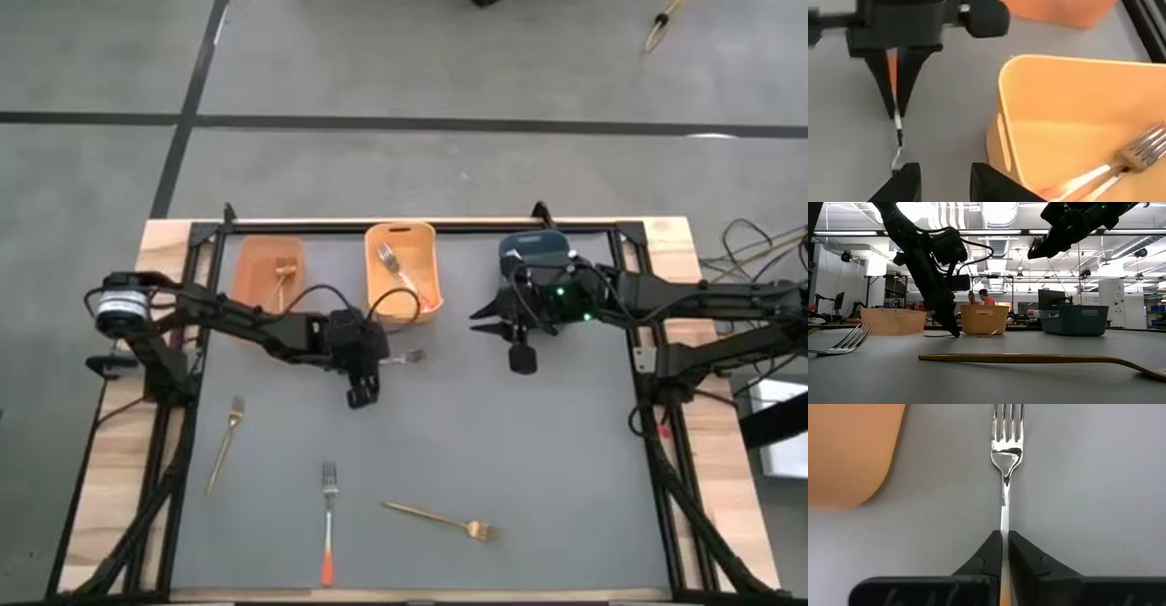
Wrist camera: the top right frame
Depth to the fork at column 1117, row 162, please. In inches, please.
15 in, roughly.

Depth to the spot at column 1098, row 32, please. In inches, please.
20 in, roughly.

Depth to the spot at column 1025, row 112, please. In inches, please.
15 in, roughly.

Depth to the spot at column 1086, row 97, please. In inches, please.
15 in, roughly.

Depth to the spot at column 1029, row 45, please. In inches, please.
18 in, roughly.

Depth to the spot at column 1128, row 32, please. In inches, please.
21 in, roughly.

